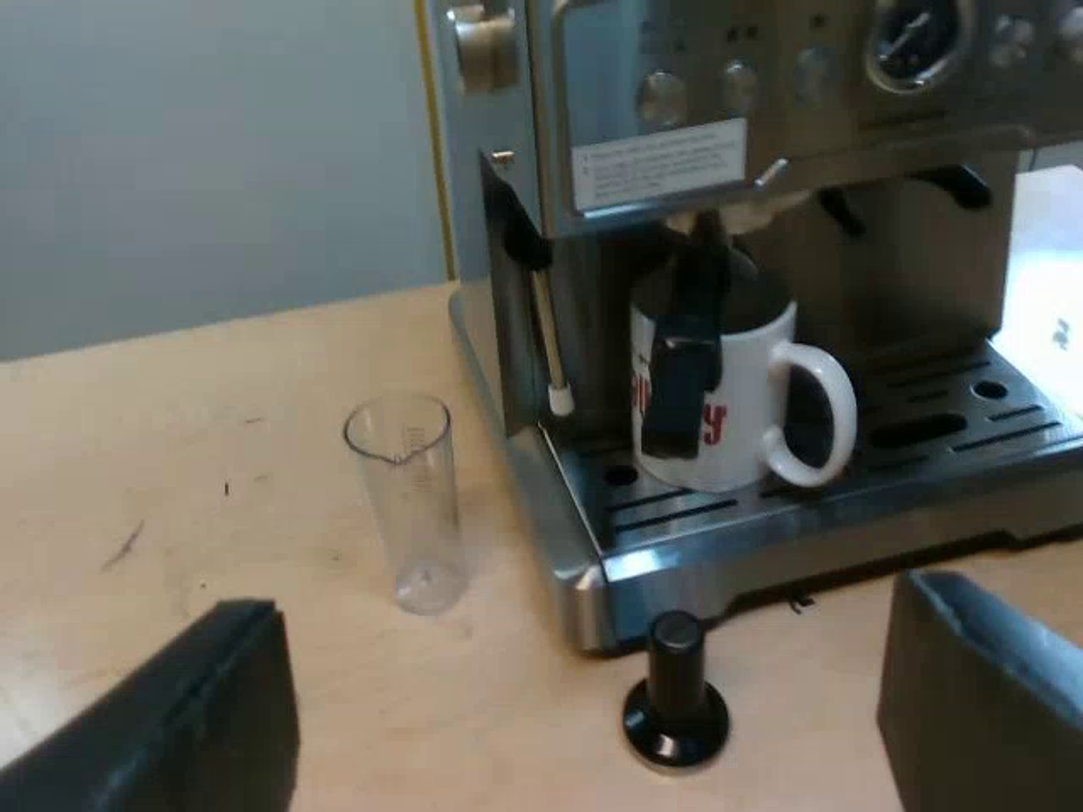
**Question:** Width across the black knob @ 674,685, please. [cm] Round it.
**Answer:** About 4cm

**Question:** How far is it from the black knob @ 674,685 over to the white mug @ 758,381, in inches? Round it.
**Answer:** About 6in

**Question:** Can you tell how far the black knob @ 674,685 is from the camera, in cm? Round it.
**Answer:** About 44cm

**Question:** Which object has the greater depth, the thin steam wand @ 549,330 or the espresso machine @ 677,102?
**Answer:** The thin steam wand

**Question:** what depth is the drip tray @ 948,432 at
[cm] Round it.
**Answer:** About 55cm

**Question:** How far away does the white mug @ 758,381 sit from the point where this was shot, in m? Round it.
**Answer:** About 0.48m

